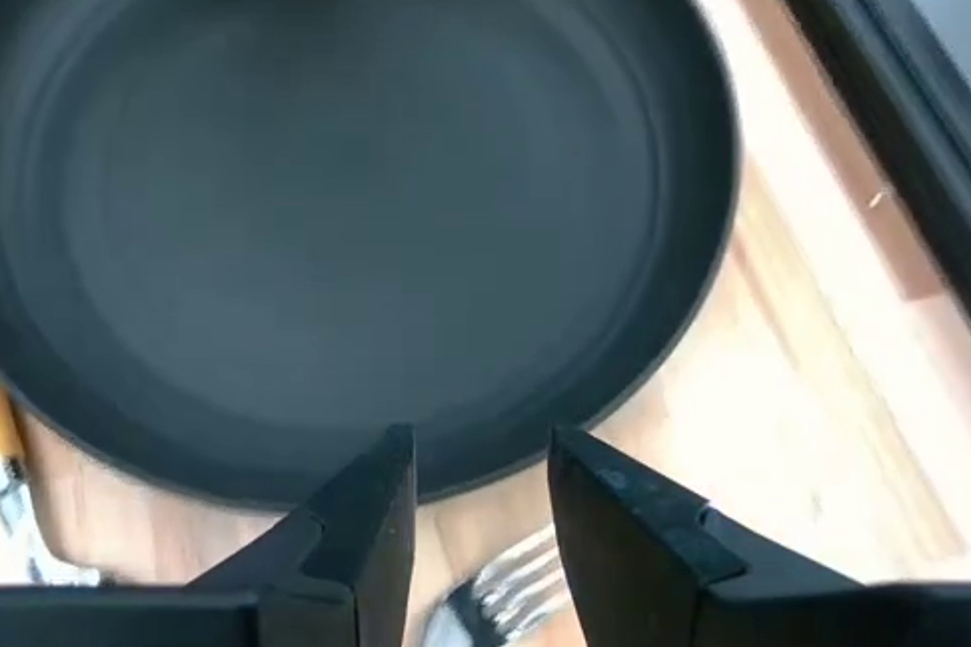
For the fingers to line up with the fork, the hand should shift 1 cm to the right.
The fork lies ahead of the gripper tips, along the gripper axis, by 5 cm.
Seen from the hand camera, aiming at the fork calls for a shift down.
